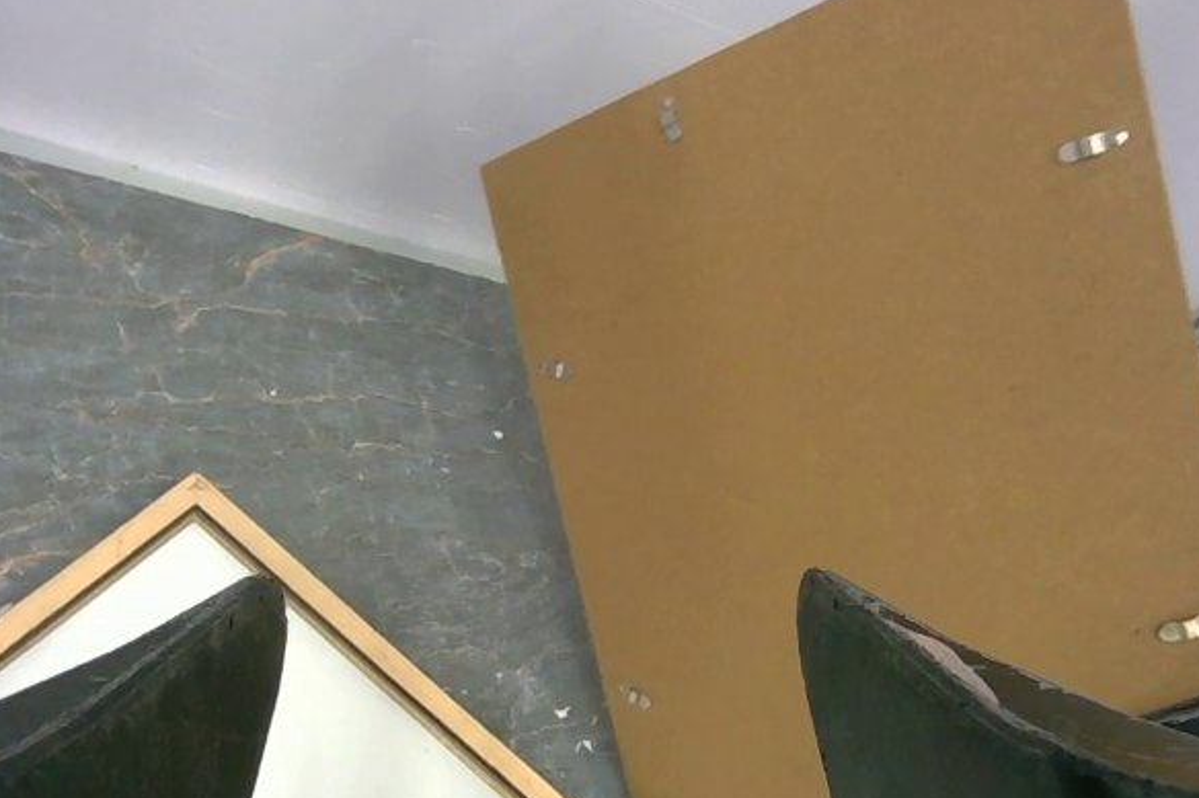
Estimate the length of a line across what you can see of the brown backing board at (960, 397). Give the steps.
Physical span ≈ 29.8 cm
Endpoints: (559, 491), (1195, 342)
Span in pixels = sqrt((1195 - 559)^2 + (491 - 342)^2) = 653 px
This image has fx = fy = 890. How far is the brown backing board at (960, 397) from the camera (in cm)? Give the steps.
Depth = focal length * physical span / span in pixels = 890 * 29.8 / 653 = 40.6 cm
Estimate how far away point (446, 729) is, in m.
0.501
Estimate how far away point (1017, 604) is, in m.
0.376
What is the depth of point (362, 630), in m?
0.505
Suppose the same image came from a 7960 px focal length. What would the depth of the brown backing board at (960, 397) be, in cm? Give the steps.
Depth = focal length * physical span / span in pixels = 7960 * 29.8 / 653 = 363.3 cm
